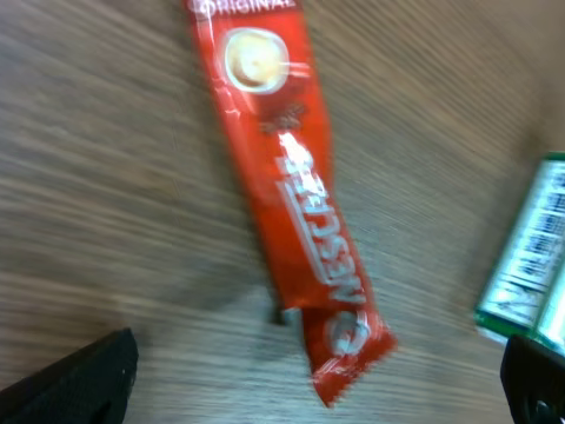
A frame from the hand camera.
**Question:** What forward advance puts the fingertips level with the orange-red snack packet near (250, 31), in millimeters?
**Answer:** ~33 millimeters

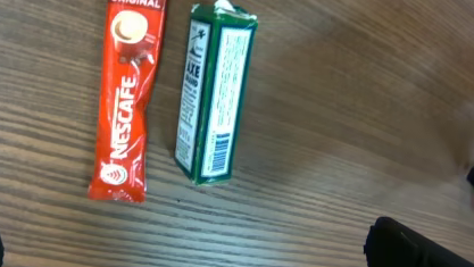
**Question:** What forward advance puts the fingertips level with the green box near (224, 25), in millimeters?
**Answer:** ~111 millimeters

